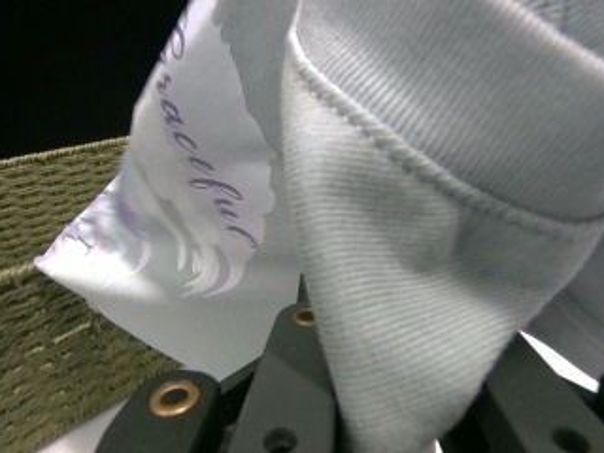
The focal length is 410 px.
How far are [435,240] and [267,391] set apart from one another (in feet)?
0.115

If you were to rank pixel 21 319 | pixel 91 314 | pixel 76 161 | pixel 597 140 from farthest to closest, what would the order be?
1. pixel 76 161
2. pixel 91 314
3. pixel 21 319
4. pixel 597 140

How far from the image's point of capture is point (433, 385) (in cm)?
6.0

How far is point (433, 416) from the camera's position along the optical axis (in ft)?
0.201

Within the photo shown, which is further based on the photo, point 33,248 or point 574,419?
point 33,248

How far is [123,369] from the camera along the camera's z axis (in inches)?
11.45

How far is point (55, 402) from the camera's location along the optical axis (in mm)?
267

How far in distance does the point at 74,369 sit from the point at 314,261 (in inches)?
10.45

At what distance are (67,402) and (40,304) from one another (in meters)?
0.075

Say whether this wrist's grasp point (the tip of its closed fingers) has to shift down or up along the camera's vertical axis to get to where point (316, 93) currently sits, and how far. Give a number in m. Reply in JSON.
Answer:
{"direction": "up", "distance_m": 0.026}

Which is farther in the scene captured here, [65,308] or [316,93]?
[65,308]

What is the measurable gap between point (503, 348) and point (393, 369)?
19 mm

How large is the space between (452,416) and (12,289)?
0.804 feet

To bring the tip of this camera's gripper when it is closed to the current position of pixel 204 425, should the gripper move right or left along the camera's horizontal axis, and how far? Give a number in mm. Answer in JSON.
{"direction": "left", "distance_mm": 32}

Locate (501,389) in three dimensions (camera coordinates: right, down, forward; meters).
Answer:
(0.031, 0.026, 0.062)

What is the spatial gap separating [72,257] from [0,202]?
0.940ft

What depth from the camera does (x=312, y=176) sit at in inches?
2.36

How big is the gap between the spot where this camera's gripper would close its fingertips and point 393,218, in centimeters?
5.3

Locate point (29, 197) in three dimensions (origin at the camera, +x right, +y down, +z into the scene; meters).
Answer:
(-0.274, -0.030, 0.434)

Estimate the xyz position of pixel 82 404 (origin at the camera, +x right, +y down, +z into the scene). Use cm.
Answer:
(-14.3, 11.7, 27.9)

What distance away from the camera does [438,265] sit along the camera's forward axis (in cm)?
6.1

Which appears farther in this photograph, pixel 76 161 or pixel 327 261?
pixel 76 161

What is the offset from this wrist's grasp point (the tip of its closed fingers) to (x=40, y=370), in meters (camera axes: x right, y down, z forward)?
(-0.172, 0.079, 0.143)

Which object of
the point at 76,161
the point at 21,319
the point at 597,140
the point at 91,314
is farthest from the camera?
the point at 76,161

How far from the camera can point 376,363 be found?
0.196ft

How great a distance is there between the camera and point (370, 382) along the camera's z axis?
6.0 centimetres

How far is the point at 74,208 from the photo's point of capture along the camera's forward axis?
462 mm
